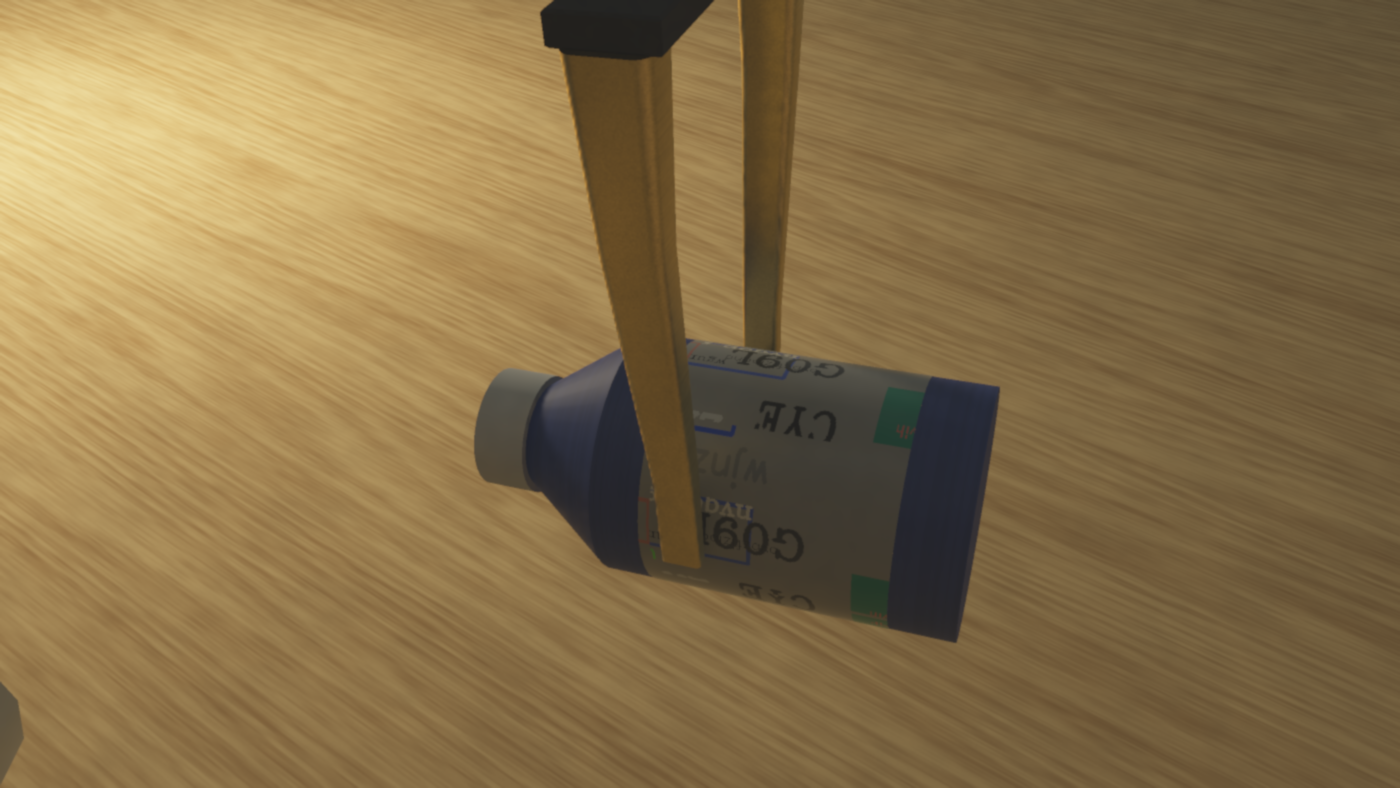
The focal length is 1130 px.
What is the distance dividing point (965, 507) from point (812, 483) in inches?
1.25

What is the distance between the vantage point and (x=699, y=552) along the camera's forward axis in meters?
0.246

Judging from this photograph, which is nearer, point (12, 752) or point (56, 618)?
point (12, 752)

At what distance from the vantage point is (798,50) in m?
0.251

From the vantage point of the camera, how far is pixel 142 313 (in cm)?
90.8

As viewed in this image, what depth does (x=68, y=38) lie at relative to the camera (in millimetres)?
1374

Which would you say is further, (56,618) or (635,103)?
(56,618)

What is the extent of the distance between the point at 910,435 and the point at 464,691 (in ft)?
1.479

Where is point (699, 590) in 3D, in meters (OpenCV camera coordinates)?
(0.000, 0.119, 0.690)

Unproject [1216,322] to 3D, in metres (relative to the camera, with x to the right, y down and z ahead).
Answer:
(0.433, -0.060, 0.951)

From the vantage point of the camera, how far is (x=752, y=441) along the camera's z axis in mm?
244

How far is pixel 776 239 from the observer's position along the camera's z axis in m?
0.270

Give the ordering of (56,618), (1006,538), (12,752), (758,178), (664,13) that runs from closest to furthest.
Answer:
(664,13)
(758,178)
(12,752)
(56,618)
(1006,538)

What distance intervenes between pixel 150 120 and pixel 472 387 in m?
0.610

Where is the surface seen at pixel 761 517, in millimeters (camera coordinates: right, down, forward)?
(13, 26, 243)

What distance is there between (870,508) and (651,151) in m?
0.097

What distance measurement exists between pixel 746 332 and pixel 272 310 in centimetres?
72.8

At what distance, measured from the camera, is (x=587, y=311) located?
3.057ft

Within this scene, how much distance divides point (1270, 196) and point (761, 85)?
1059mm

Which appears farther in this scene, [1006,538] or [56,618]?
[1006,538]

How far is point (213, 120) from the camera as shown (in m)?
1.202

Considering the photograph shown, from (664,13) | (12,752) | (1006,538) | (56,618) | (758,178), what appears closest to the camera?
(664,13)

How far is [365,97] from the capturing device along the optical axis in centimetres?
126.3
